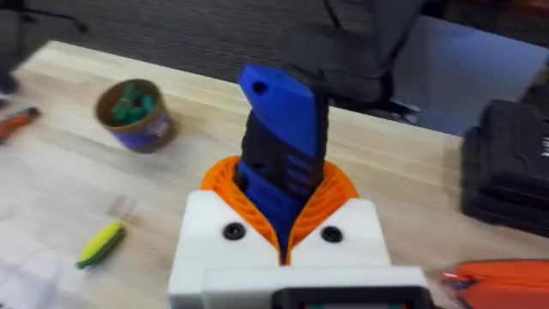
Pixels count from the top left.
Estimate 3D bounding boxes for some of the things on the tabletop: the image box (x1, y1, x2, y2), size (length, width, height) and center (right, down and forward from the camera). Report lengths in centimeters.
1. yellow green marker: [75, 222, 126, 269], [8.9, 2.6, 3.1], [-30.2, 16.1, 55.7] cm
2. cardboard container: [95, 80, 176, 153], [14.3, 12.1, 9.2], [-29.4, -7.3, 68.2] cm

